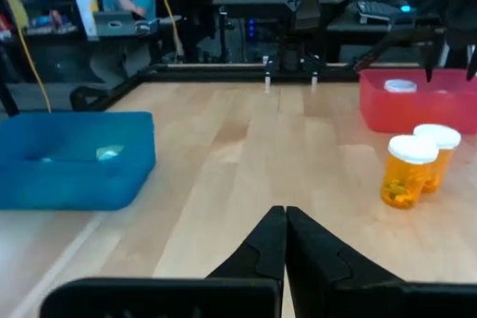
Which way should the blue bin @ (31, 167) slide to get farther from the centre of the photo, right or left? left
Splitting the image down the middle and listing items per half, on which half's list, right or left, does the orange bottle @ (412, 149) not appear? left
